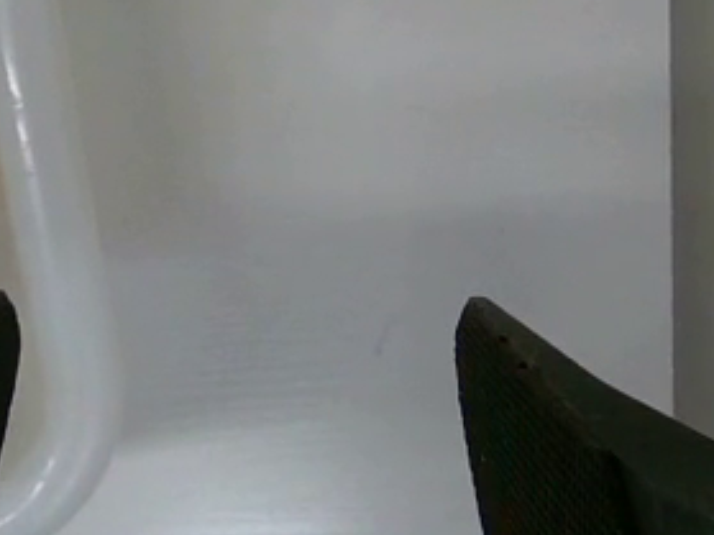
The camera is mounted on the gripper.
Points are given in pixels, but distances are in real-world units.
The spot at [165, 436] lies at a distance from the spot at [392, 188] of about 122 millimeters.
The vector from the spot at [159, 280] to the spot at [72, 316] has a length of 32 millimeters.
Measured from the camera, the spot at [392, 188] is 373 millimeters away.
